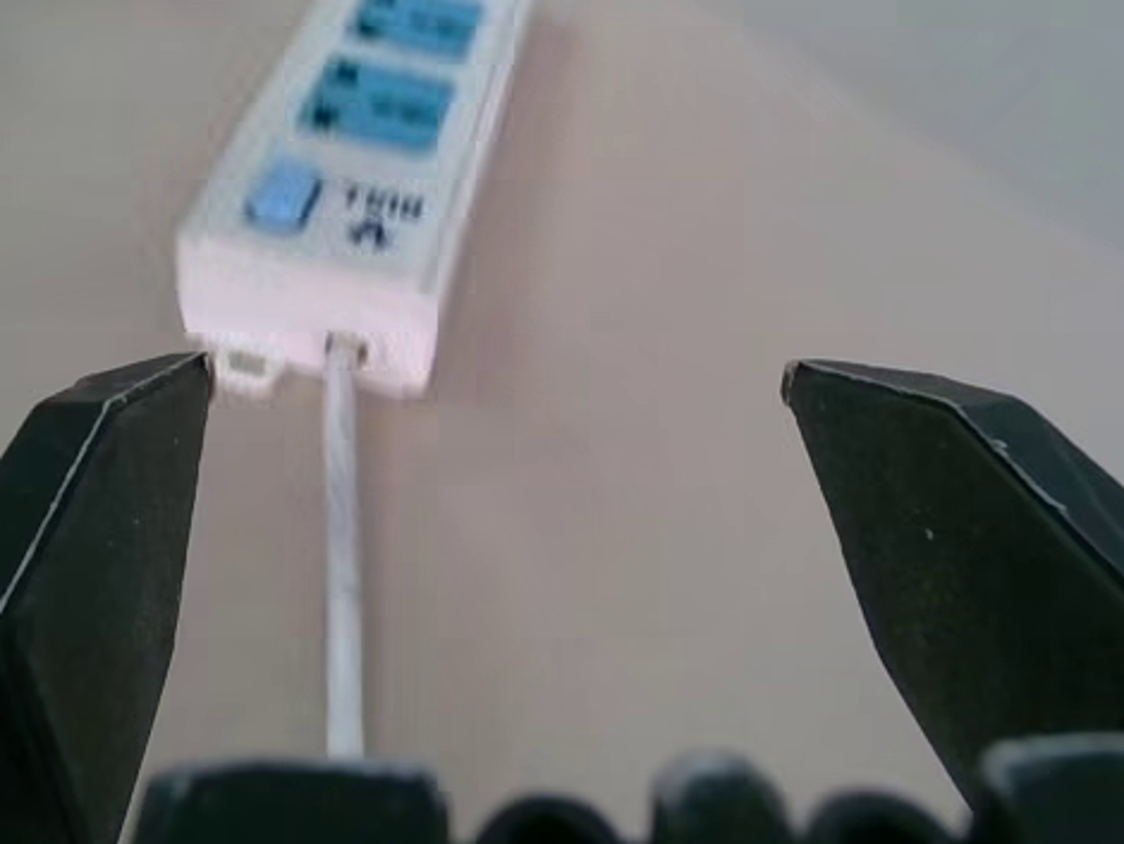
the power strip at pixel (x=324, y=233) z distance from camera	0.209 m
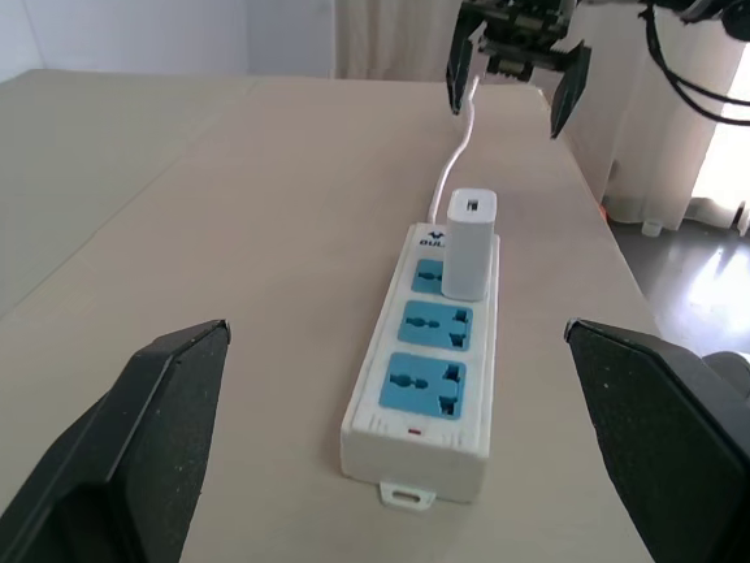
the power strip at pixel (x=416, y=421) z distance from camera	0.202 m
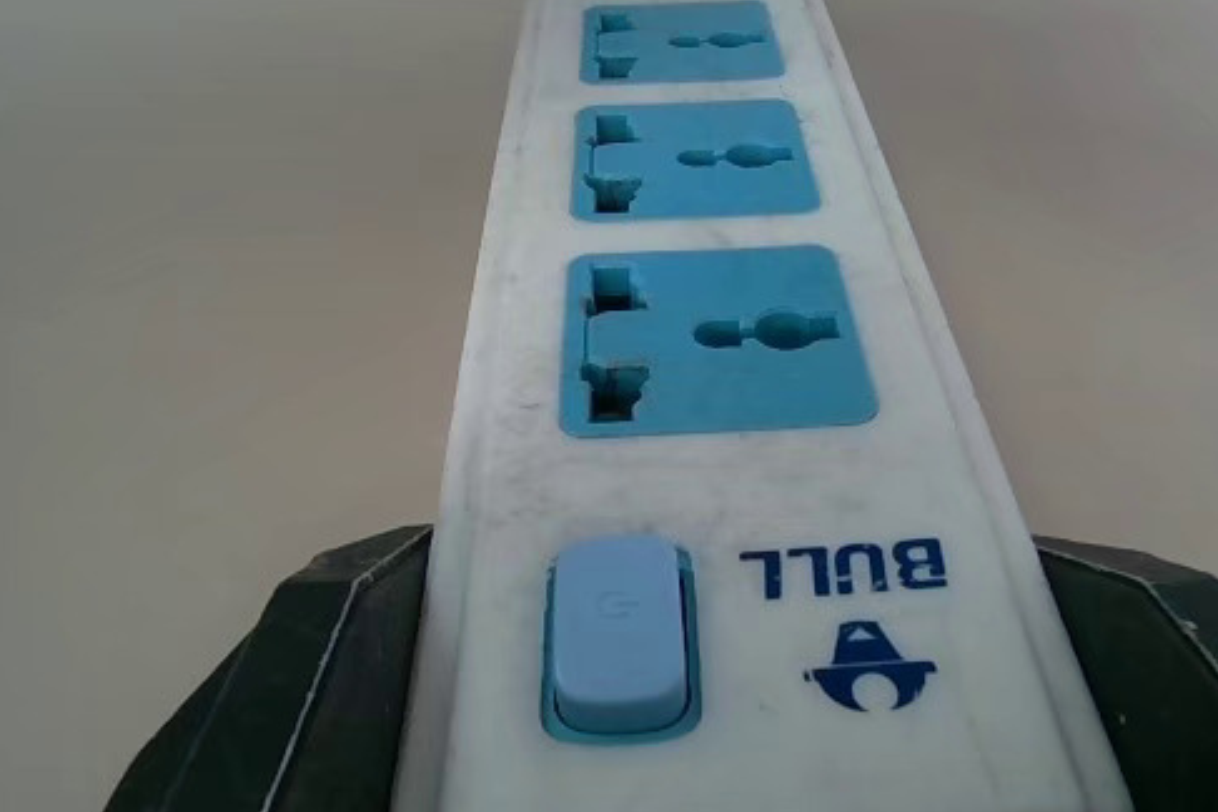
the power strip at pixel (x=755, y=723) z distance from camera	0.075 m
